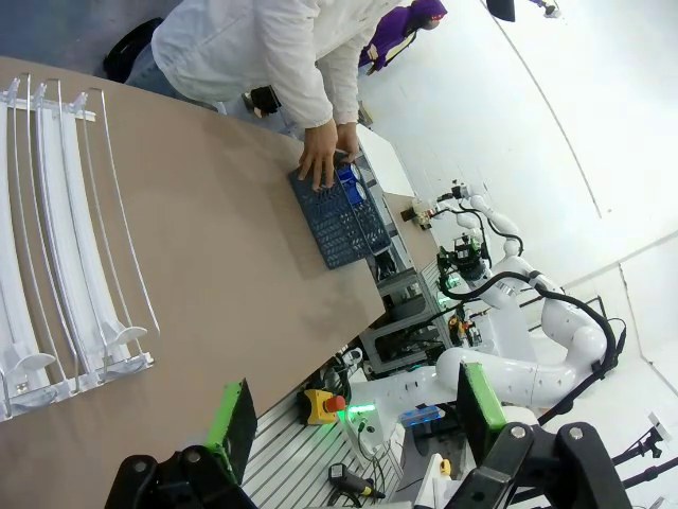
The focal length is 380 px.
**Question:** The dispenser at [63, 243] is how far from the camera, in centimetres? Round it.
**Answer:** 36

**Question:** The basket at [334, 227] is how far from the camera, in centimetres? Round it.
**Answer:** 94

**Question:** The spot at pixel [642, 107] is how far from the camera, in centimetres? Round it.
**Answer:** 297

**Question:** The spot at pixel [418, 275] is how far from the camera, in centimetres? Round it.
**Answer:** 272

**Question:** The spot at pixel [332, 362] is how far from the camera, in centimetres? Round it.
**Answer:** 106

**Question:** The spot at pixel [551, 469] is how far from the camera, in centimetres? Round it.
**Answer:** 9

